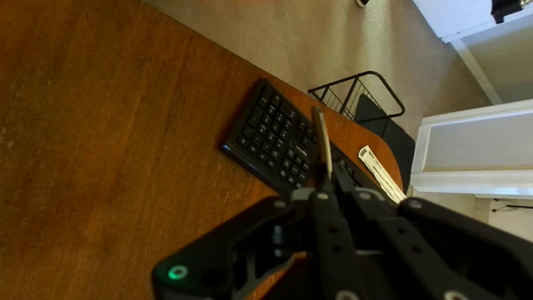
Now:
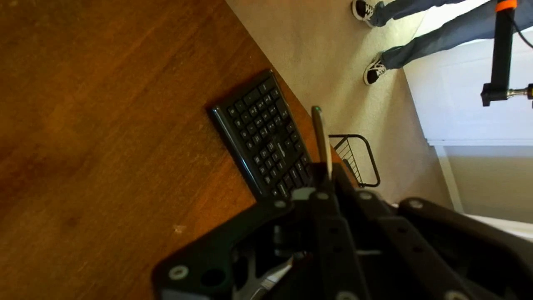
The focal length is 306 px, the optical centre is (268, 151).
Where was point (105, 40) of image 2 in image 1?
[102, 134]
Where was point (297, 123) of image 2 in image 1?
[308, 114]
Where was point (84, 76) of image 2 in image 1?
[99, 177]
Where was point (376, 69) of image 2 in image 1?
out of view
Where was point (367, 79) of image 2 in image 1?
[361, 1]
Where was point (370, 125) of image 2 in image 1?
[377, 48]
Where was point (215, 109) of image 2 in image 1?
[225, 145]
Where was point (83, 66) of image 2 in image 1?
[94, 168]
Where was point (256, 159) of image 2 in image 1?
[282, 172]
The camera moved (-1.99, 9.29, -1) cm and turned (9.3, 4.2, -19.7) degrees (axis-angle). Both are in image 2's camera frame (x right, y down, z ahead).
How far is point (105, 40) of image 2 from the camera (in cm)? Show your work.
In image 1: (102, 134)
Lens distortion: small
Without the rotation = (102, 134) rotated by (-9.3, -4.2, 19.7) degrees = (82, 122)
Shift in y = 122 - 40 = 82 px
Pixels from centre = 122 - 151 = -29 px
Depth = (focal length · move down - pixels from centre · move ahead) / shift = (306 · 9.29 - (-29) · (-1)) / 82 = (2842.74 - 29) / 82 = 2813.74 / 82 = 34.3 cm
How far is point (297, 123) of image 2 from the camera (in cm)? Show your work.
In image 1: (308, 114)
Lens distortion: small
Without the rotation = (308, 114) rotated by (-9.3, -4.2, 19.7) degrees = (287, 175)
Shift in y = 175 - 123 = 52 px
Pixels from centre = 175 - 151 = 24 px
Depth = (focal length · move down - pixels from centre · move ahead) / shift = (306 · 9.29 - 24 · (-1)) / 52 = (2842.74 - (-24)) / 52 = 2866.74 / 52 = 55.1 cm
